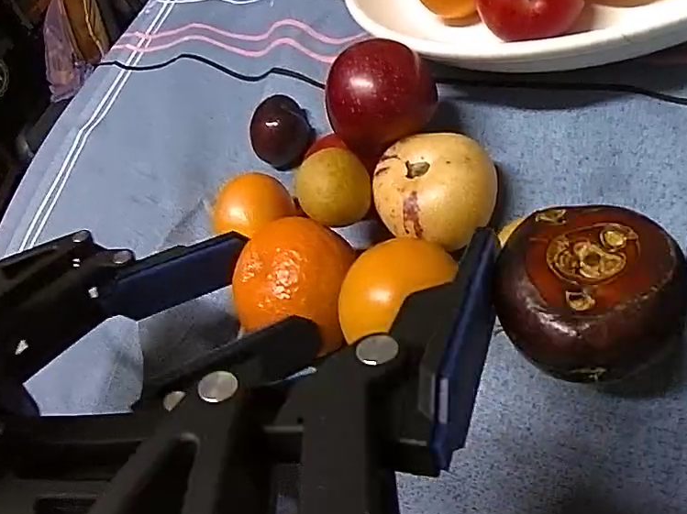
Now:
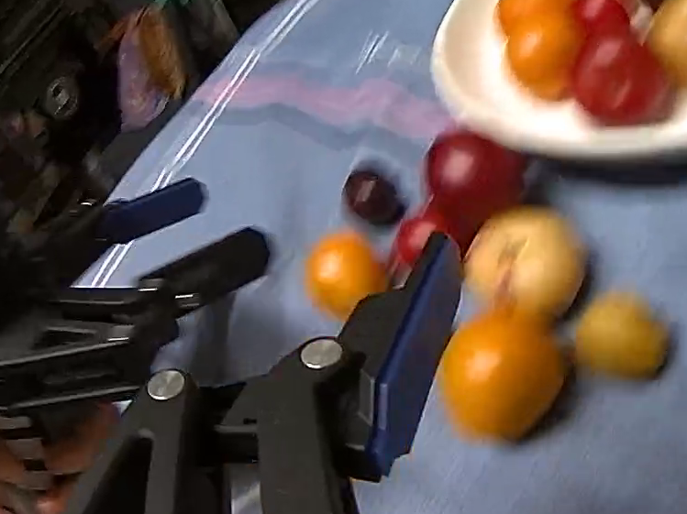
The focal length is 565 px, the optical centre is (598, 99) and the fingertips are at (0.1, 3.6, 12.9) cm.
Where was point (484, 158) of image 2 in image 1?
[390, 75]
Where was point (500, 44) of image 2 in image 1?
out of view
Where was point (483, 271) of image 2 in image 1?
[389, 188]
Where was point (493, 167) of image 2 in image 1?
[400, 84]
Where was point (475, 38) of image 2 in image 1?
out of view
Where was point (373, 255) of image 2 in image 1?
[278, 186]
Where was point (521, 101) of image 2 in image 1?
[430, 21]
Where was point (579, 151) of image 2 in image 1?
[491, 64]
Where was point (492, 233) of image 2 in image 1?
[399, 151]
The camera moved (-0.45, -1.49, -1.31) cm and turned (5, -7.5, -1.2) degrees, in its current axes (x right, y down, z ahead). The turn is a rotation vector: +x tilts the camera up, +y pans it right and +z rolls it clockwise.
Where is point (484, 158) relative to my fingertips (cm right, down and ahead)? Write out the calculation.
In image 1: (390, 75)
Lens distortion: too large to triangulate
Depth ≈ 19.3 cm
Right of the camera = (x - centre x) · depth / focal length = (484 - 598) · 19.3 / 565 = -3.9 cm
Down from the camera = (y - centre y) · depth / focal length = (158 - 99) · 19.3 / 565 = 2.0 cm
From the fingertips = (right, down, depth) - fingertips = (-3.9, 2.0, 19.3) - (0.1, 3.6, 12.9) = (-4.0, -1.6, 6.4) cm
If I closed now, would that point be between the fingertips? no
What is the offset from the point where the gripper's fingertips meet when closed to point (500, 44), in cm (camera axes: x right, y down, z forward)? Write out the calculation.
In image 1: out of view, so can't triangulate
Depth ≈ 31.2 cm
Right of the camera = (x - centre x) · depth / focal length = (500 - 598) · 31.2 / 565 = -5.4 cm
Down from the camera = (y - centre y) · depth / focal length = (44 - 99) · 31.2 / 565 = -3.0 cm
From the fingertips = (right, down, depth) - fingertips = (-5.4, -3.0, 31.2) - (0.1, 3.6, 12.9) = (-5.5, -6.6, 18.3) cm
If I closed now, would that point be between the fingertips? no
